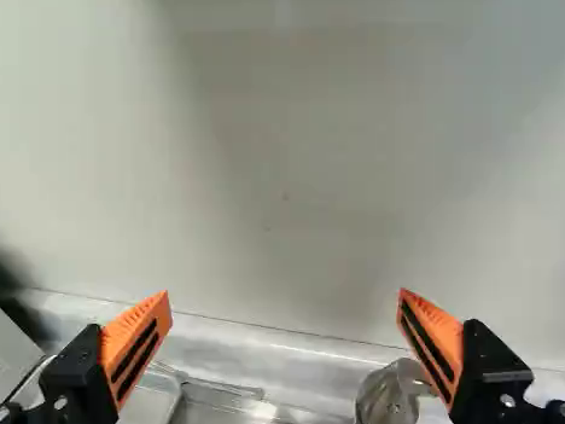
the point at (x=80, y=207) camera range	326 mm.
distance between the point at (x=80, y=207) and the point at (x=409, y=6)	357 mm.
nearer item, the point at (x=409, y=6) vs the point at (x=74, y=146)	The point at (x=409, y=6).
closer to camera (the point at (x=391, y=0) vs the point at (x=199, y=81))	The point at (x=391, y=0).
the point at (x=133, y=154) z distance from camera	270 mm.
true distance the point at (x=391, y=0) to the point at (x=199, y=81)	136 mm.
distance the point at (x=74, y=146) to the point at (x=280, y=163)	203 mm.
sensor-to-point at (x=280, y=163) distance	245 mm.
